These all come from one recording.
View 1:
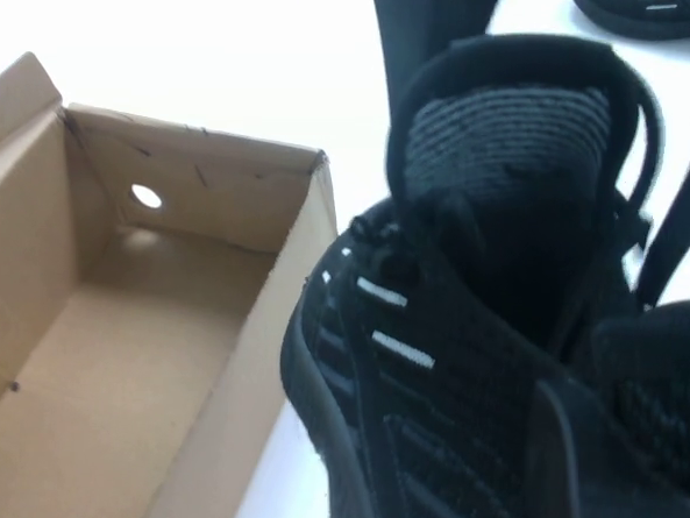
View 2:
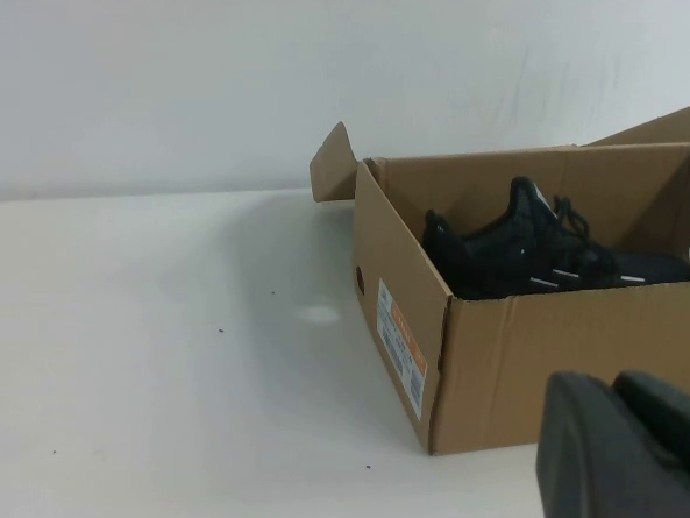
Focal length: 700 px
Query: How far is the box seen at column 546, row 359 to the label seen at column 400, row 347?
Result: 4.0 inches
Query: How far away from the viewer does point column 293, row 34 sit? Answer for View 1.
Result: 29.8 inches
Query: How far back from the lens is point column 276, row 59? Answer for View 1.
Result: 28.8 inches
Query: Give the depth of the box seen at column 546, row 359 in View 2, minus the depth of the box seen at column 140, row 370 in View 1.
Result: -3.2 inches
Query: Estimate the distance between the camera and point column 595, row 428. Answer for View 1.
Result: 3.5 inches
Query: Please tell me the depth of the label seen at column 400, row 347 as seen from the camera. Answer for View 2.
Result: 19.3 inches
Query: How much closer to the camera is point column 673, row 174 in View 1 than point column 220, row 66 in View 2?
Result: 5.9 inches
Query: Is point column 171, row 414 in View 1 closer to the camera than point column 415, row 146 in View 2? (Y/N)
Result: Y
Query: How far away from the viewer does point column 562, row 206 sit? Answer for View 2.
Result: 21.4 inches
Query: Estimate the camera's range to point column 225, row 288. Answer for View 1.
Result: 21.7 inches
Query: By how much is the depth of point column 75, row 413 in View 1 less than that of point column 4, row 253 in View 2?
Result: 6.6 inches
